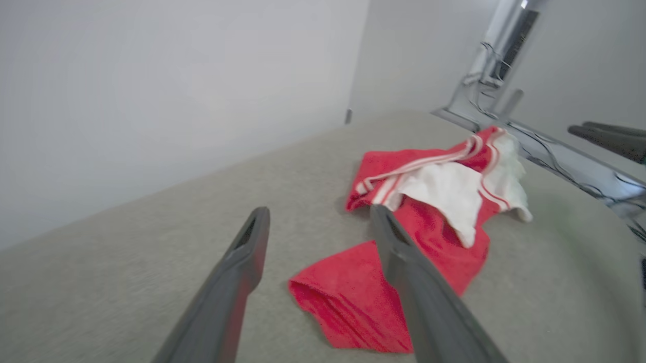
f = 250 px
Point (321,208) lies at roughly 30cm from the camera.
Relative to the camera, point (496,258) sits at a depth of 28cm.
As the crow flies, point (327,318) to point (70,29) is 40cm.
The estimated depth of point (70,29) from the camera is 26cm.
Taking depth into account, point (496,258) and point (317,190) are 22cm apart.
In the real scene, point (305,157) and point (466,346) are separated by 35cm, point to point.
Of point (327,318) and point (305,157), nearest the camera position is point (327,318).
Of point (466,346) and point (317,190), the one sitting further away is point (317,190).
